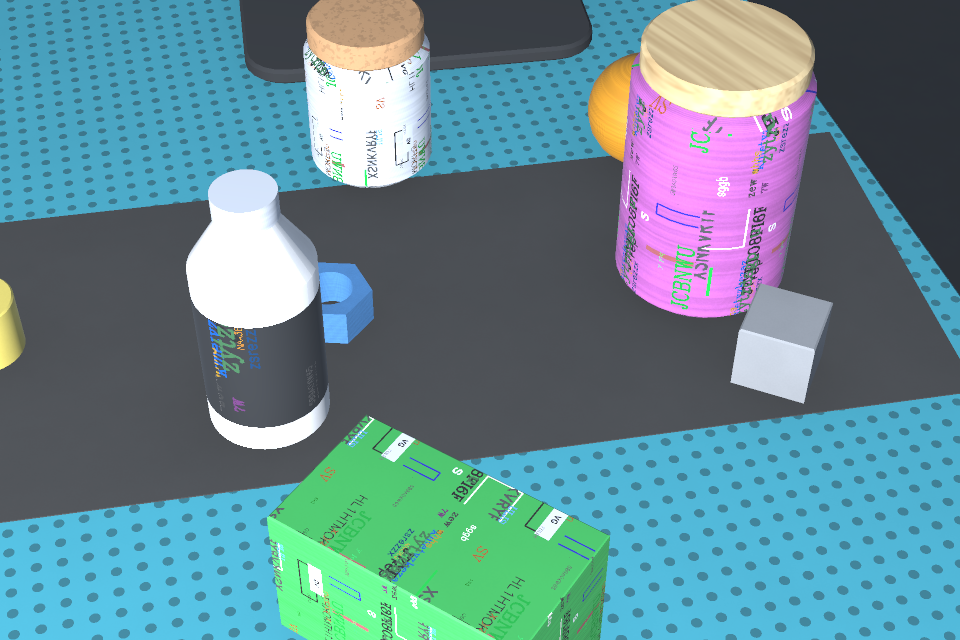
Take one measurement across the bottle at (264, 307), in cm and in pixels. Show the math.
Real span ≈ 5.7 cm
Edges: (194, 318), (320, 299)
Apparent span = √((320 − 194)² + (318 − 299)²) = 127 px
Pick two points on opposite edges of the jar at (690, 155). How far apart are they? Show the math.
Real span ≈ 8.6 cm
Edges: (624, 150), (802, 166)
Apparent span = √((802 − 624)² + (166 − 150)²) = 179 px
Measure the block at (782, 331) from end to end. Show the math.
Real span ≈ 5.1 cm
Edges: (766, 392), (794, 292)
Apparent span = √((794 − 766)² + (392 − 292)²) = 104 px
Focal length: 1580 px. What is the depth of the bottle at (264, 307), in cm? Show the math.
Depth = focal length × real span ÷ apparent span = 1580 × 5.7 ÷ 127 = 70.9 cm
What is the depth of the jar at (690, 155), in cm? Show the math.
Depth = focal length × real span ÷ apparent span = 1580 × 8.6 ÷ 179 = 75.9 cm
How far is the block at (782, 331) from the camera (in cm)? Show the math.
Depth = focal length × real span ÷ apparent span = 1580 × 5.1 ÷ 104 = 77.5 cm
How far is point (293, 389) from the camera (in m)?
0.728
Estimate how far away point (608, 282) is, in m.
0.836
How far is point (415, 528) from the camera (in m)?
0.622
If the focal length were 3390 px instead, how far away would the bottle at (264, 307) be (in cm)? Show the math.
Depth = focal length × real span ÷ apparent span = 3390 × 5.7 ÷ 127 = 152.1 cm
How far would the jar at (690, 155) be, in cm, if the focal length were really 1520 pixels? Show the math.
Depth = focal length × real span ÷ apparent span = 1520 × 8.6 ÷ 179 = 73.0 cm
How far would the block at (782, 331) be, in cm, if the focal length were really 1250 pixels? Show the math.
Depth = focal length × real span ÷ apparent span = 1250 × 5.1 ÷ 104 = 61.3 cm
